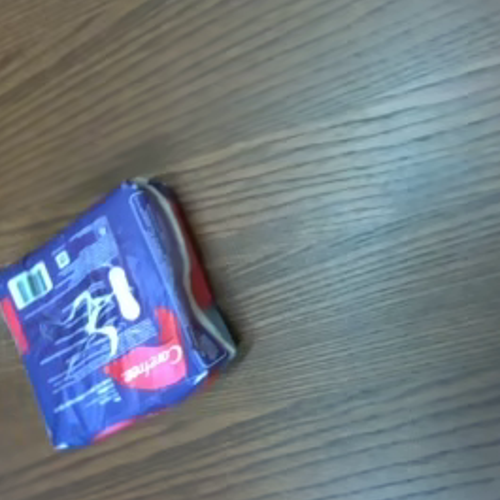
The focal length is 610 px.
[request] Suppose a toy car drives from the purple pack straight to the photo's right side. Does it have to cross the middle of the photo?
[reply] yes
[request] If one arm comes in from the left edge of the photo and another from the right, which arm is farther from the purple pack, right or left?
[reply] right
